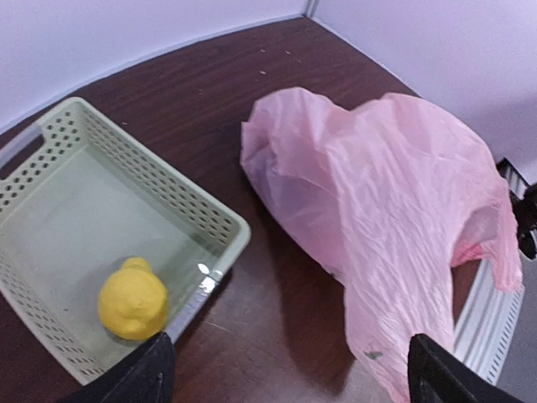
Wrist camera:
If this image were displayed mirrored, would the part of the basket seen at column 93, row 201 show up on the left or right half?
right
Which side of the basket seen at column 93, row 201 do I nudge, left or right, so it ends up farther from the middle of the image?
right
